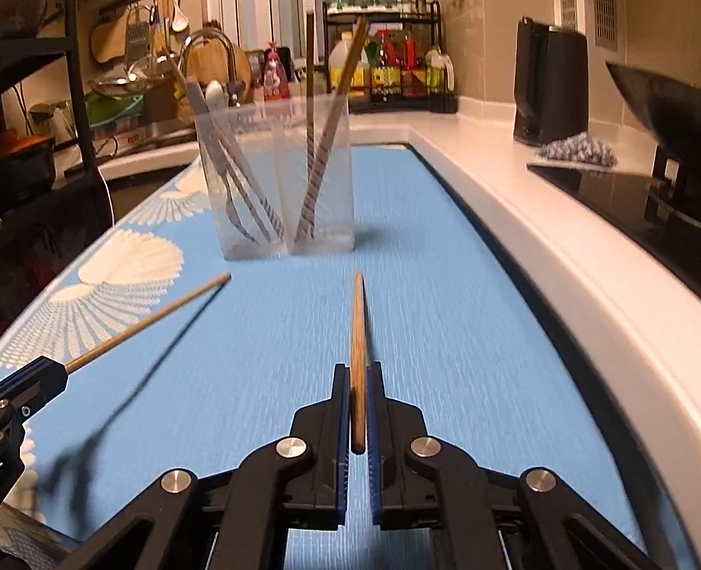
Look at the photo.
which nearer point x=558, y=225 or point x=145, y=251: point x=558, y=225
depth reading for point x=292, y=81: 123.8 cm
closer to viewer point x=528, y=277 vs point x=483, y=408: point x=483, y=408
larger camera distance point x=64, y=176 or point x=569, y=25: point x=64, y=176
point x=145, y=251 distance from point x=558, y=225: 44.7 cm
